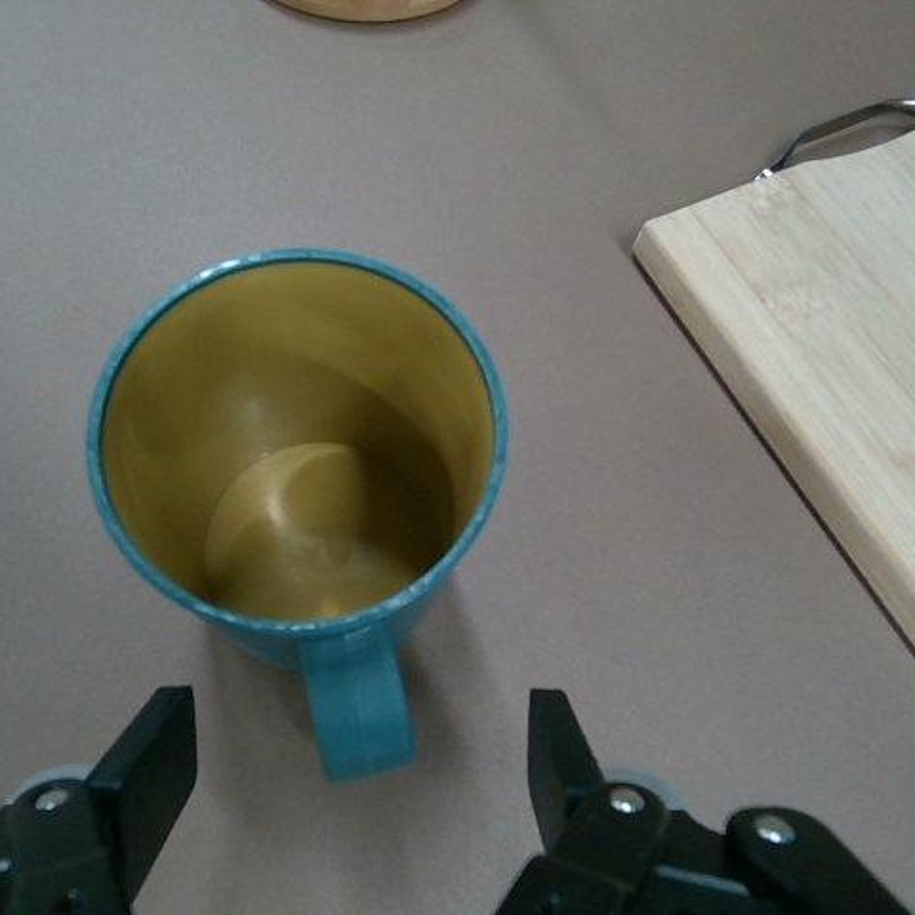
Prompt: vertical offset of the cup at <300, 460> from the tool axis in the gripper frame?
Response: 5.8 cm up.

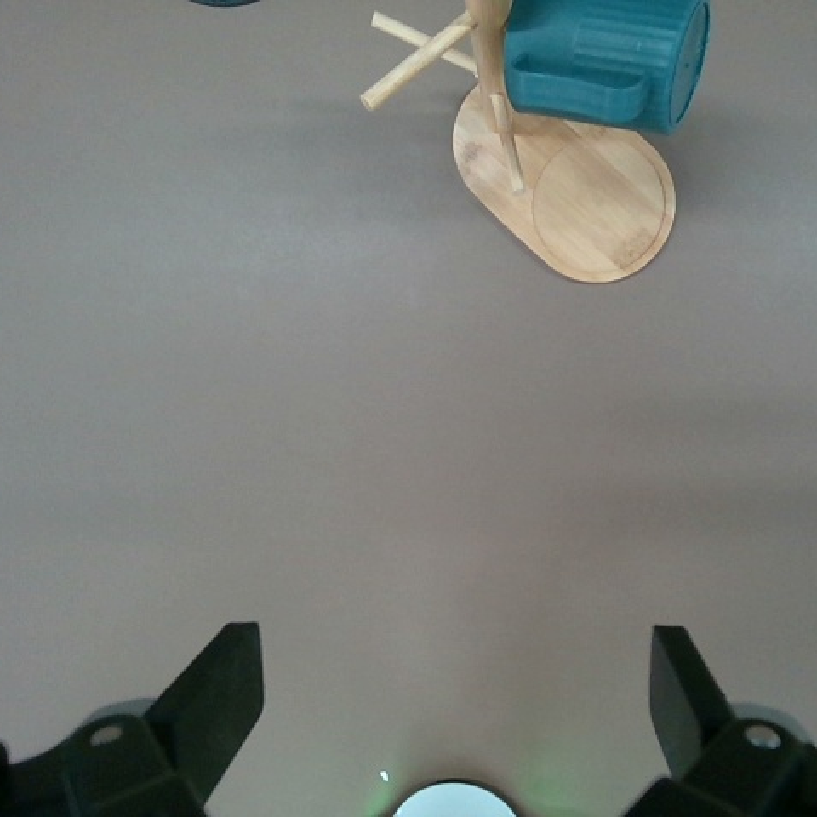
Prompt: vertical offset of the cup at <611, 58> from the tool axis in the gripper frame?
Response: 23.4 cm up.

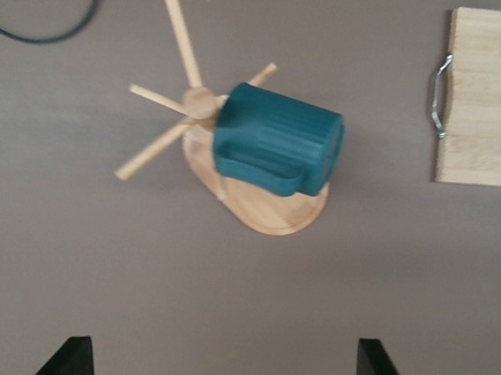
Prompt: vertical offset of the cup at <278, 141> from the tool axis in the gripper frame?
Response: 8.9 cm up.

